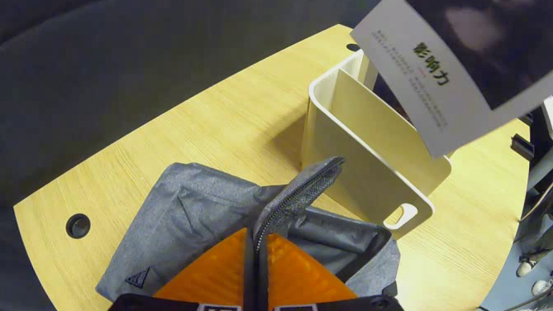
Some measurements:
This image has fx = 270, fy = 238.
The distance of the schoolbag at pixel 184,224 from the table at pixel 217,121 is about 26.9 centimetres.
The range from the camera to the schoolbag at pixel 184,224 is 36.8 centimetres.
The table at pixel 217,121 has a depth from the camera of 54.5 centimetres.
